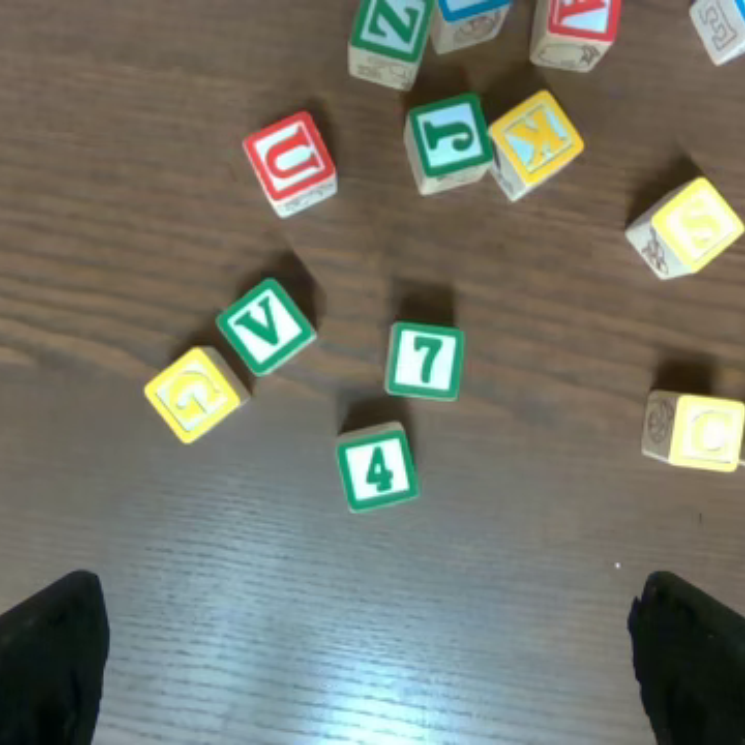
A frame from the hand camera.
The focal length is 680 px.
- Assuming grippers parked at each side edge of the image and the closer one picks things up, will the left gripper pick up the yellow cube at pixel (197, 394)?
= yes
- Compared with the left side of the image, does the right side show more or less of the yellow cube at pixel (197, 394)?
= less
